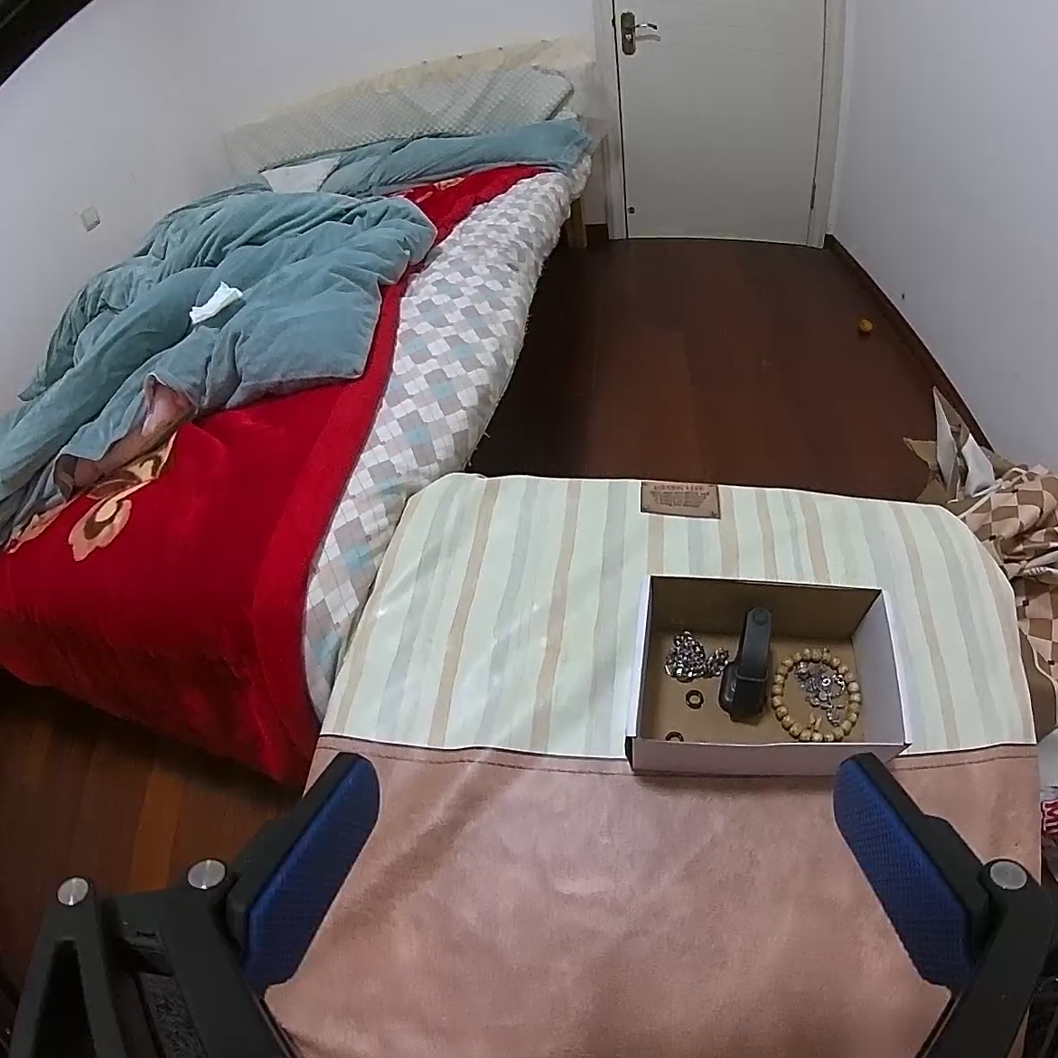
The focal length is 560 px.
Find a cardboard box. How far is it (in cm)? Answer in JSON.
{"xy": [836, 619], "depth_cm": 40.6}
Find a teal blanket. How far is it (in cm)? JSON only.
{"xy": [309, 264], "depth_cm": 63.8}
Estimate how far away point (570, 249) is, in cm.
198.0
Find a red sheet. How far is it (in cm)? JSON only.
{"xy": [173, 627], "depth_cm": 43.3}
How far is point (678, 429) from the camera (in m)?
1.280
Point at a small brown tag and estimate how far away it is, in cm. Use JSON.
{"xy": [696, 500], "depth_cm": 52.0}
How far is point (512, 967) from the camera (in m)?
0.304
